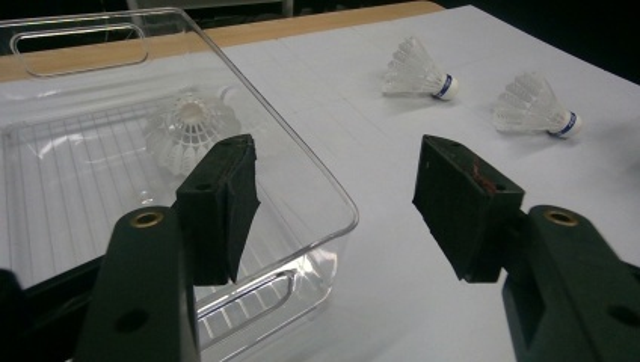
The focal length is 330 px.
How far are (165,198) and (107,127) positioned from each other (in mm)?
101

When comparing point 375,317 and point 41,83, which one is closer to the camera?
point 375,317

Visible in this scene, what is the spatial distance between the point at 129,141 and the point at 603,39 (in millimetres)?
679

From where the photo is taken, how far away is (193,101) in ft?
0.87

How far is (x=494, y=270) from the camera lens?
8.2 centimetres

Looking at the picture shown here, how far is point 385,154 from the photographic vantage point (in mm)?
293

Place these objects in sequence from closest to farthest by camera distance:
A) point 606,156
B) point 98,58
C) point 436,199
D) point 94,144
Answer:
point 436,199 → point 94,144 → point 606,156 → point 98,58

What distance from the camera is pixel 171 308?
52mm

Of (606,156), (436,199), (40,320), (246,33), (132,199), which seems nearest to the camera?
(40,320)

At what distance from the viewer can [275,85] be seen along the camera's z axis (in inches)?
13.82

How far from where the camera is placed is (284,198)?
0.24 m

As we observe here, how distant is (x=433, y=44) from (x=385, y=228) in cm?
35.2

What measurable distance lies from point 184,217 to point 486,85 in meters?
0.43

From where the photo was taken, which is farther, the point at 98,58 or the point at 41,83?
the point at 98,58

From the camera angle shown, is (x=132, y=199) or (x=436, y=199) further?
(x=132, y=199)

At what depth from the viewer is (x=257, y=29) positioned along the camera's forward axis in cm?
47.9

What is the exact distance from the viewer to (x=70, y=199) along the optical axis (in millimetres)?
221

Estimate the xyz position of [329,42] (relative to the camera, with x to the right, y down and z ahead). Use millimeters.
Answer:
(15, -184, 436)

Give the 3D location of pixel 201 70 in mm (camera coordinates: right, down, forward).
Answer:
(-103, -97, 286)

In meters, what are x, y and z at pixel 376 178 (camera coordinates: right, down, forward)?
(0.048, -0.002, 0.271)

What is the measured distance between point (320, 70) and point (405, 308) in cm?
28.5

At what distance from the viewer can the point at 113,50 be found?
0.40 meters

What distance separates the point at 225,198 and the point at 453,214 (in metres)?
0.06
